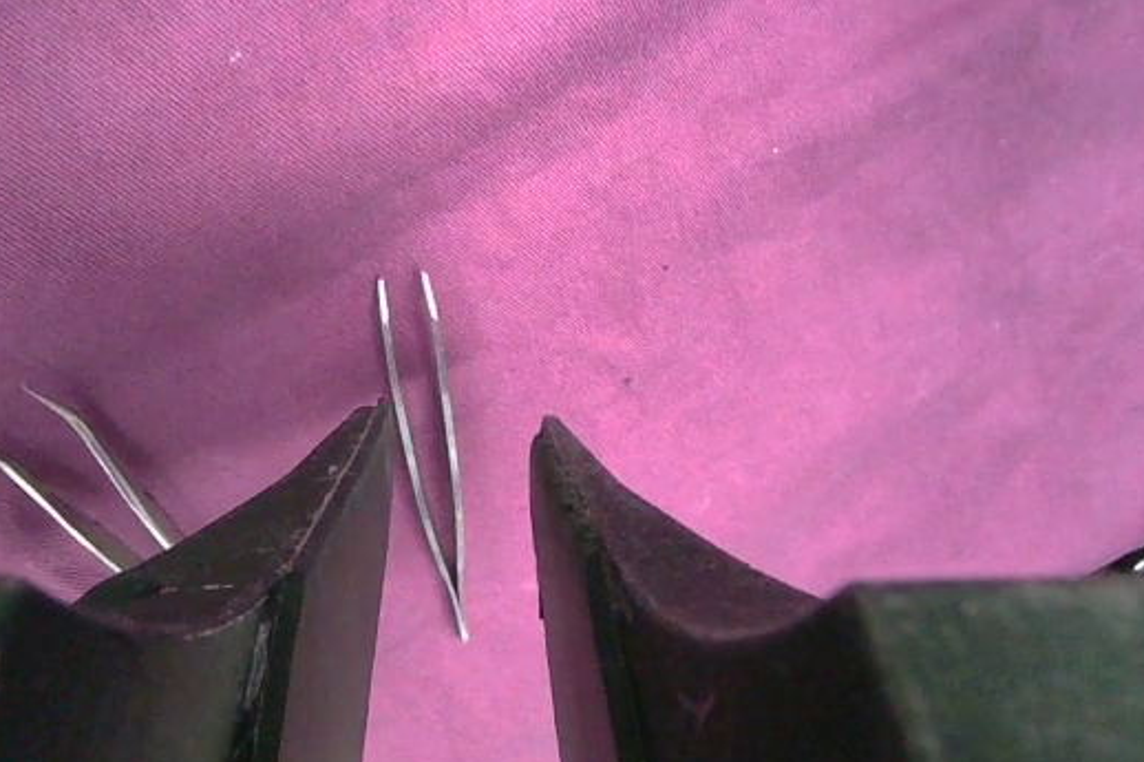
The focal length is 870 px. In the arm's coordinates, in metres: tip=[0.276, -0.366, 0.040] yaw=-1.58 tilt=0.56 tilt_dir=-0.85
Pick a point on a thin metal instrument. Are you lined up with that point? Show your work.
Thin metal instrument: pixel (451, 570)
Where the gripper would land: (413, 372)
Error right in the picture ~ 0.008 m
Error up in the picture ~ -0.056 m
Picture right, in the arm's axes = (cos(yaw), sin(yaw)) = (cos(-1.58), sin(-1.58)) = (-0.009, -1.000)
Picture up, in the arm's axes = (-sin(yaw), cos(yaw)) = (1.000, -0.009)
Move = error right * picture right + error up * picture up = 0.008 * (-0.009, -1.000) + (-0.056) * (1.000, -0.009) = (-0.056, -0.007) m
New position = tip + move = (0.276, -0.366) + (-0.056, -0.007) = (0.220, -0.373) m
Distance to move = sqrt((-0.056)**2 + (-0.007)**2) = 0.056 m
Lined up (within 0.02 m)? 0.056 >= 0.02, so no
